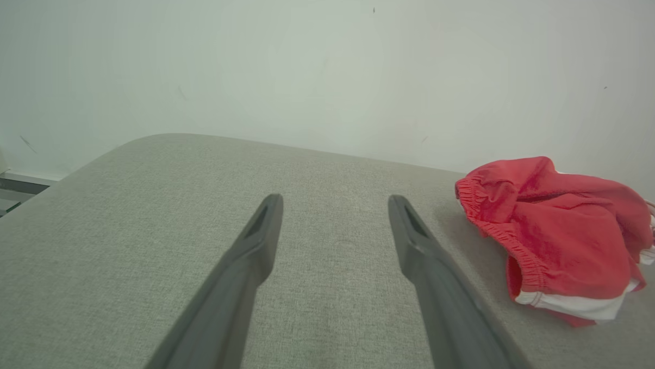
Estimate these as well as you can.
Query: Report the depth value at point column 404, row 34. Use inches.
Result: Approximately 21.4 in
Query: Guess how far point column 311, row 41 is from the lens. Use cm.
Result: Approximately 55.3 cm
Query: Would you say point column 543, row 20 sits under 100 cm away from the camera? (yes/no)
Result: Yes
